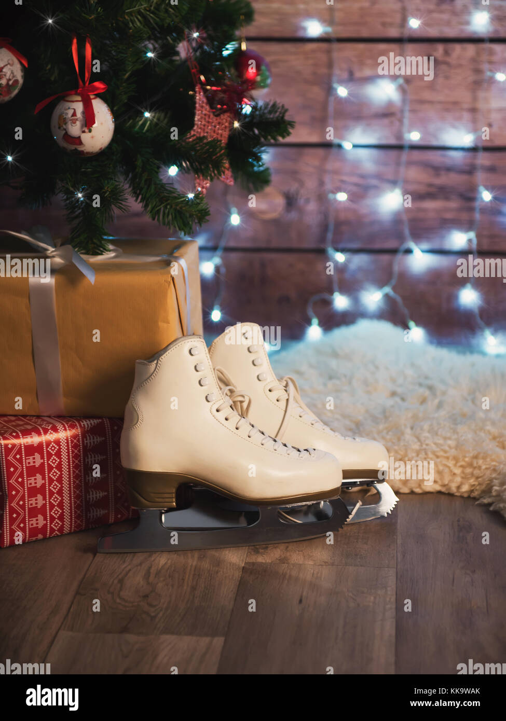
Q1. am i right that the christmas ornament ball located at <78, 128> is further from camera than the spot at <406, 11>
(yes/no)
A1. No

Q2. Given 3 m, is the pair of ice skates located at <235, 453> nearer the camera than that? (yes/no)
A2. Yes

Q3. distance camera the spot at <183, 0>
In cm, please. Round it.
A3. Around 126 cm

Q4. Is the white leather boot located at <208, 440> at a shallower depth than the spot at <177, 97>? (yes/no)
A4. Yes

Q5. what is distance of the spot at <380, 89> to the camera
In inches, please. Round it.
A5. Around 70 in

